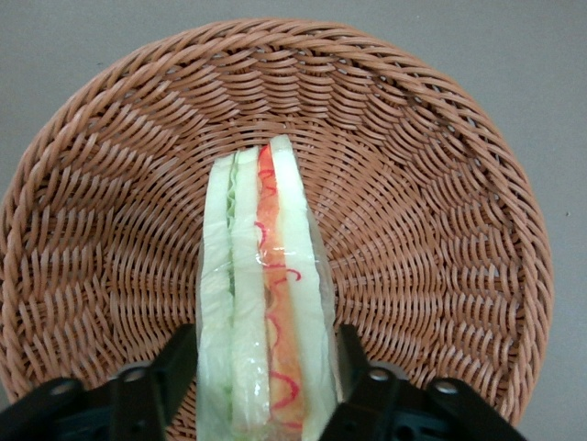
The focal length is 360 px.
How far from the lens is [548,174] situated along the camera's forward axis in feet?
0.79

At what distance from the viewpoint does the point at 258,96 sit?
0.663 feet

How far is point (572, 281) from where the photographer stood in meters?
0.25

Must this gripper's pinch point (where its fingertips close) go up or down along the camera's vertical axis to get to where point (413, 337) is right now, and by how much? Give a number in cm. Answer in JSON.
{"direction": "down", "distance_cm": 2.1}

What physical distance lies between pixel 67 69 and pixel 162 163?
87 mm

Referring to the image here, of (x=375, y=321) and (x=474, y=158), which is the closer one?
(x=474, y=158)

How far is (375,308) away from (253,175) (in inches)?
4.64

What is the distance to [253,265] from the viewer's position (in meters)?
0.15

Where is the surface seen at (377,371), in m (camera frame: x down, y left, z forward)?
(0.047, -0.026, 0.115)

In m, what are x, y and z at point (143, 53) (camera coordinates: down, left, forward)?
(-0.082, 0.073, 0.169)

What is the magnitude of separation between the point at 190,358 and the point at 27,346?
108 mm

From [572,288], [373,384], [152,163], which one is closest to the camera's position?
[373,384]

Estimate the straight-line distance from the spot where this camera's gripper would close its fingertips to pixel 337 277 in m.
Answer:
0.08

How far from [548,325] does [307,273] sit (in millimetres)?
139

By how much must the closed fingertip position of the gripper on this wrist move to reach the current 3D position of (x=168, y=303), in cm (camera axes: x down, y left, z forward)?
(-0.3, 6.9, 6.2)

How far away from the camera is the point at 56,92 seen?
0.22 m

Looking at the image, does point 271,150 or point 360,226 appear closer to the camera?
point 271,150

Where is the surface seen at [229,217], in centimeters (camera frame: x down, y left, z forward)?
(-0.4, 3.1, 16.7)

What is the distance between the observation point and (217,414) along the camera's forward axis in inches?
4.66

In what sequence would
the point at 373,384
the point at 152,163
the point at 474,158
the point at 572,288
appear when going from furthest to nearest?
the point at 572,288
the point at 152,163
the point at 474,158
the point at 373,384

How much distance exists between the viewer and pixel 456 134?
0.18 meters

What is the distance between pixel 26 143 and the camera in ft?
0.74

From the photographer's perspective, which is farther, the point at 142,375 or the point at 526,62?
the point at 526,62

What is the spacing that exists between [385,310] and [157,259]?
0.15 m

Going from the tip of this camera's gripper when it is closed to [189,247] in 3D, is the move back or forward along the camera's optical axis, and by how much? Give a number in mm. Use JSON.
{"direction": "forward", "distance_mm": 60}

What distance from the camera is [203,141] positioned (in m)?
0.22

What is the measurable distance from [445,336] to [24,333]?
0.25 metres
